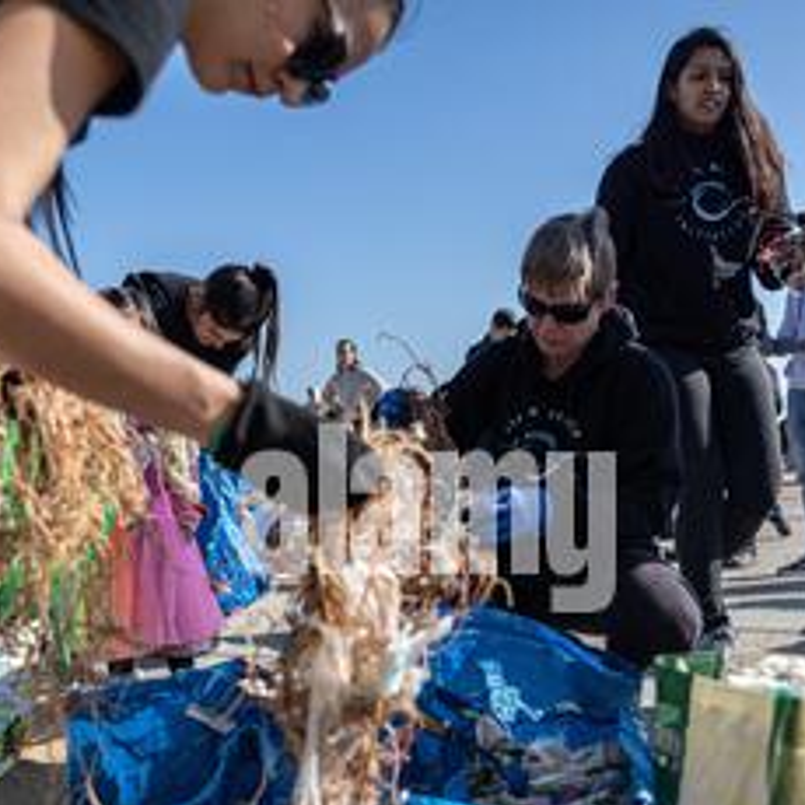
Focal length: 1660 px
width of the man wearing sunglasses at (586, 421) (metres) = 0.44
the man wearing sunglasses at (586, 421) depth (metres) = 3.37
